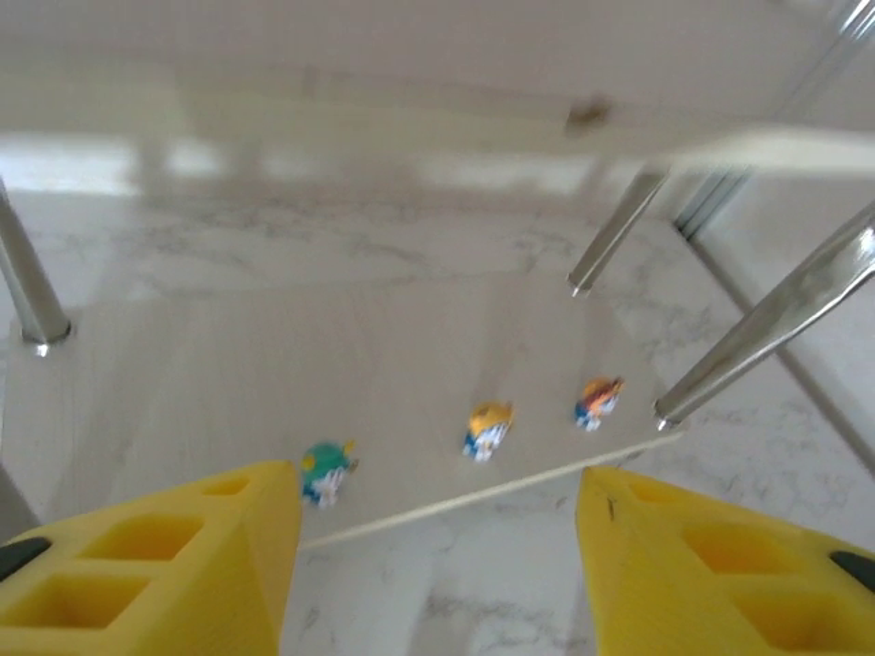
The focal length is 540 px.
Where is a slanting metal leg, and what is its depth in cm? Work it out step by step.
Position in the image: (837, 269)
Opposite edges: (757, 304), (788, 340)
Apparent span = √((788 - 757)² + (340 - 304)²) = 48 px
True span ≈ 3.2 cm
Depth = focal length · true span / apparent span = 540 · 3.2 / 48 = 36.0 cm
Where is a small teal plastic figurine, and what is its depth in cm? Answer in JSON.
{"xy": [326, 463], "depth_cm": 30.7}
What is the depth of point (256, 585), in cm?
7.5
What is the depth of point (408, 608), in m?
0.372
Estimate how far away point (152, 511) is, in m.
0.072
